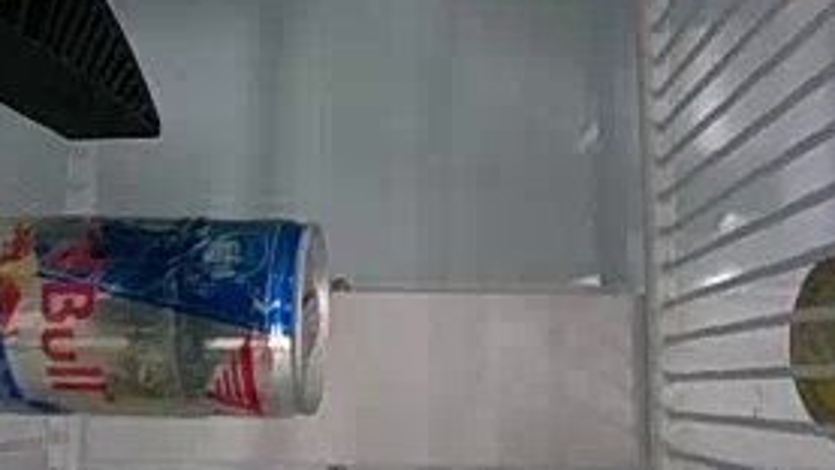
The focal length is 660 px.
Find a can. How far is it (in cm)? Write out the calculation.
Pixel: (161, 317)
Edge pixels: (91, 411), (94, 218)
Span in pixels = sqrt((94 - 91)^2 + (411 - 218)^2) = 193 px
True span ≈ 4.7 cm
Depth = focal length * true span / span in pixels = 660 * 4.7 / 193 = 16.1 cm
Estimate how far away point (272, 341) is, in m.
0.15
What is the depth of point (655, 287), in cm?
30.2
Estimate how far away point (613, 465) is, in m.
0.31
